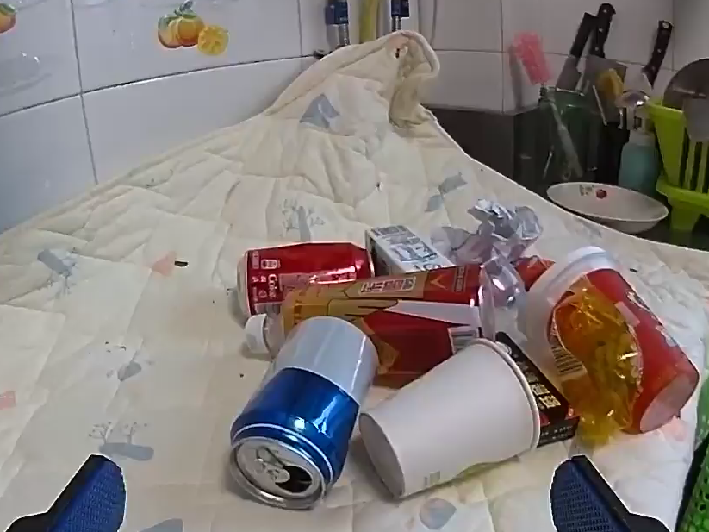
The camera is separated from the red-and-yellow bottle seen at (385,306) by 344 millimetres.
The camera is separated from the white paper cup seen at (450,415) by 274 millimetres.
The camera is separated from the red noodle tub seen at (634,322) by 315 millimetres.
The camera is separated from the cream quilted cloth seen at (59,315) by 431 millimetres.
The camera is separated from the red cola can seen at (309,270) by 438 millimetres.
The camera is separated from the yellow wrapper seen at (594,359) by 301 millimetres.
